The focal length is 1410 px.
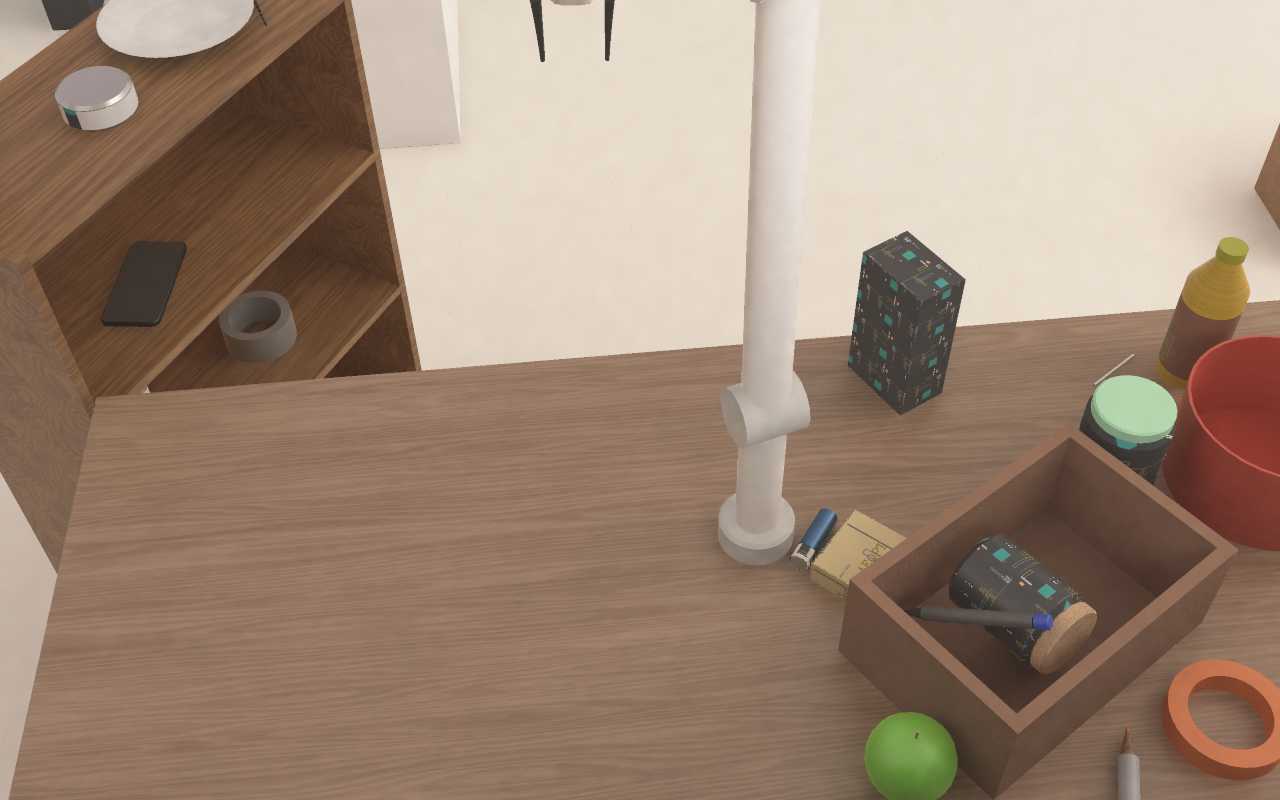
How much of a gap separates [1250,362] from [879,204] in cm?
162.3

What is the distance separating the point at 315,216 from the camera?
1896 millimetres

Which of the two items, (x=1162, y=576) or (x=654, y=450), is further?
(x=654, y=450)

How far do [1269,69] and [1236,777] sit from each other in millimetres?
2603

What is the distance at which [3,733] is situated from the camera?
224.2cm

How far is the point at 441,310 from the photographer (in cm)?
287.6

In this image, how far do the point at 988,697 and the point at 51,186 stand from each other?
3.627 ft

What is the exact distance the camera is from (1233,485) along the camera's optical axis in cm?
139.5

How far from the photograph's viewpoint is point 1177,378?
5.186 feet

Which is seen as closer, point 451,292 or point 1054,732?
point 1054,732

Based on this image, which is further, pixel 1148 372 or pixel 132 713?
pixel 1148 372

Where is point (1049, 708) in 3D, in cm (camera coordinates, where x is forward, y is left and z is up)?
(118.7, -34.5, -26.0)

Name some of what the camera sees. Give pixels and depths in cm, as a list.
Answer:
- bottle (1205, 311): 150.2 cm
- jar (1023, 591): 125.6 cm

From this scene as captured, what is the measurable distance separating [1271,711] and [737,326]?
1647 mm

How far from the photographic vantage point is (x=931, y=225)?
3028mm

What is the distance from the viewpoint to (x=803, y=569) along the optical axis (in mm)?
1426

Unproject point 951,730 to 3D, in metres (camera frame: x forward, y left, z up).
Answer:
(1.259, -0.279, -0.296)

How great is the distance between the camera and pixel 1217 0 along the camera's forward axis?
359.4 cm
